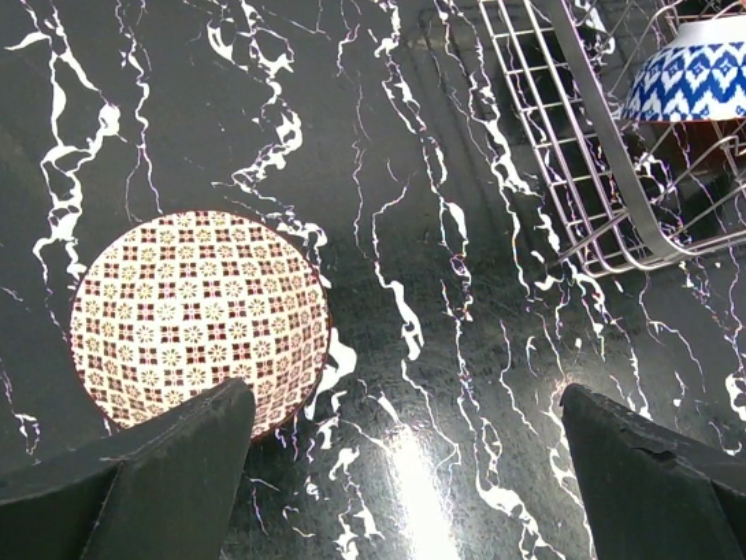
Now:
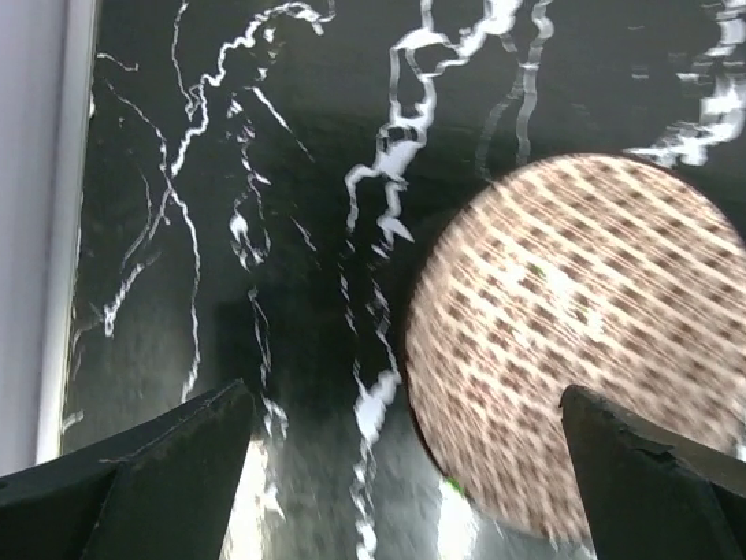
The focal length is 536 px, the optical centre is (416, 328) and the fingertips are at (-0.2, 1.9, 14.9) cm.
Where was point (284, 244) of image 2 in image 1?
out of view
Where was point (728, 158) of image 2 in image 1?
[300, 158]
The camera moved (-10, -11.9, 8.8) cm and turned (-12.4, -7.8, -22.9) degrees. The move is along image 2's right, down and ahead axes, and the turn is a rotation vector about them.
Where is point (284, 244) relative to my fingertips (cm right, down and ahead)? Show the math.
In image 1: out of view, so can't triangulate
Estimated depth ≈ 19.8 cm
Right of the camera = (x - centre x) × depth / focal length = (284 - 416) × 19.8 / 536 = -4.9 cm
Down from the camera = (y - centre y) × depth / focal length = (244 - 328) × 19.8 / 536 = -3.1 cm
From the fingertips = (right, down, depth) - fingertips = (-4.9, -3.1, 19.8) - (-0.2, 1.9, 14.9) = (-4.7, -5.0, 4.9) cm
If I closed now, would that point be between the fingertips? no
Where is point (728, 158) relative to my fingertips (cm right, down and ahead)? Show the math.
In image 1: (300, 158)
Lens distortion: small
Corrected for the turn = (300, 158) rotated by (12.4, 7.8, 22.9) degrees = (471, 3)
Disparity in x = 471 - 728 = -257 px
Pixels from centre = 471 - 416 = 55 px
Depth = (focal length × move right - pixels from centre × move ahead) / disparity = (536 × (-10) - 55 × 8.8) / (-257) = (-5360 - 484) / (-257) = -5844 / (-257) = 22.7 cm
Right of the camera ≈ 13.4 cm
Down from the camera ≈ -7.3 cm
From the fingertips = (right, down, depth) - fingertips = (13.4, -7.3, 22.7) - (-0.2, 1.9, 14.9) = (13.6, -9.2, 7.8) cm
If I closed now, would that point be between the fingertips? no
